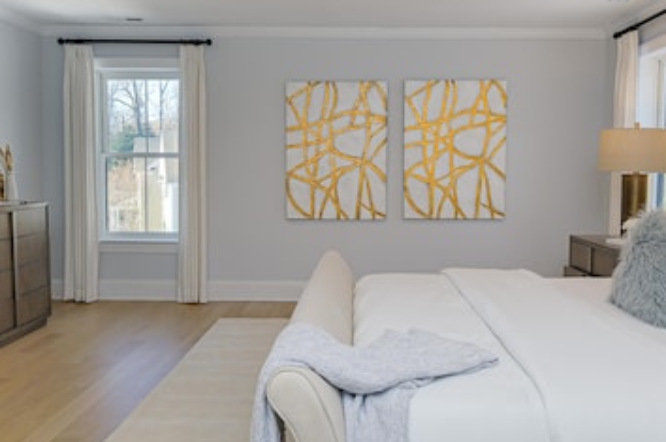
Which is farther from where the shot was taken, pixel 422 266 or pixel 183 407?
pixel 422 266

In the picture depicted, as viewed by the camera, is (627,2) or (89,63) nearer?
(627,2)

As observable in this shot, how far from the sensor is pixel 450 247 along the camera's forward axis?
664cm

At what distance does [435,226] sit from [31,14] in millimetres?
3900

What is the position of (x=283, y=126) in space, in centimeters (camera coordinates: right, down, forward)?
(-45, -85, 665)

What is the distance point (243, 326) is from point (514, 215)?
2.68m

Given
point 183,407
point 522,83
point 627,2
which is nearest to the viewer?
point 183,407

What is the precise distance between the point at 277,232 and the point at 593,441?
5.11 m

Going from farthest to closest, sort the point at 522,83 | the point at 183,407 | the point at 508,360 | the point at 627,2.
the point at 522,83
the point at 627,2
the point at 183,407
the point at 508,360

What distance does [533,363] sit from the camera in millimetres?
2022

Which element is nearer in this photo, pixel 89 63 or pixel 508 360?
pixel 508 360

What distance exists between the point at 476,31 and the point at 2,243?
424 centimetres

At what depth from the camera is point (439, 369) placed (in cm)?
192

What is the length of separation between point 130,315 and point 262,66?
8.12ft

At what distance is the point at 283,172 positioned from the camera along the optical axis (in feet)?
21.9

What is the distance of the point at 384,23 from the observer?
6297 mm

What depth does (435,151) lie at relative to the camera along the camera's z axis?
21.5 feet

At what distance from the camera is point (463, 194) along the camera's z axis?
258 inches

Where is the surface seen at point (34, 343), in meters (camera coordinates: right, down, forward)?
(-2.10, 0.86, 5.12)

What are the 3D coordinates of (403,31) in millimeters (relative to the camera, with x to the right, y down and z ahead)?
(624, -1673, 6521)

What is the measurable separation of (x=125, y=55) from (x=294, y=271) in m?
2.49

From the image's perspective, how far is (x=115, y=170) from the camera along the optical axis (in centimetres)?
690

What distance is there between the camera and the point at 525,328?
247 cm
